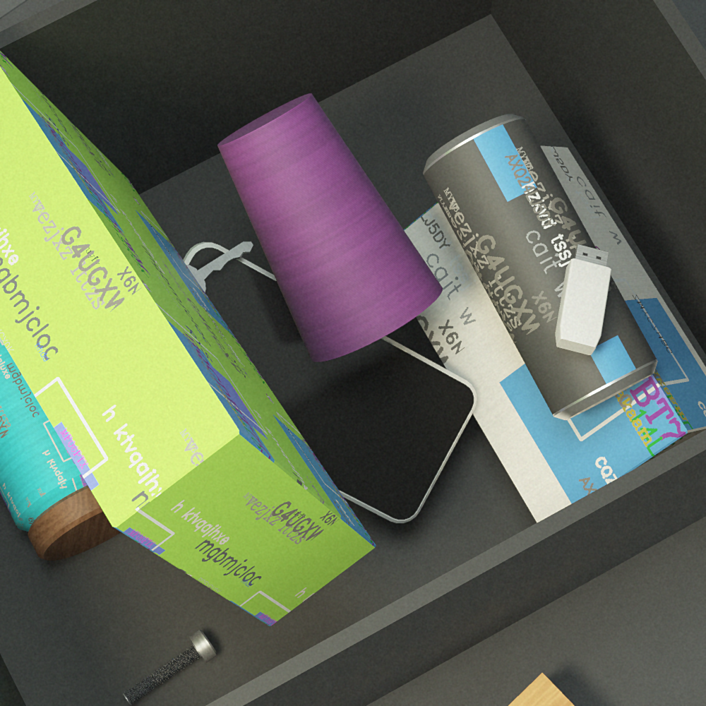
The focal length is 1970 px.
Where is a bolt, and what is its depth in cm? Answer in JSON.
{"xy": [171, 668], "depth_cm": 96.5}
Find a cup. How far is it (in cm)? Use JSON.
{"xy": [325, 231], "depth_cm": 86.1}
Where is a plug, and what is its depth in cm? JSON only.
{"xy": [583, 301], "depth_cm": 85.5}
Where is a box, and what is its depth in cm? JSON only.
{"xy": [153, 377], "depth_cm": 71.0}
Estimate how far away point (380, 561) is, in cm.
98.9
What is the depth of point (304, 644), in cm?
97.8
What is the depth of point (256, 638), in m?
0.979
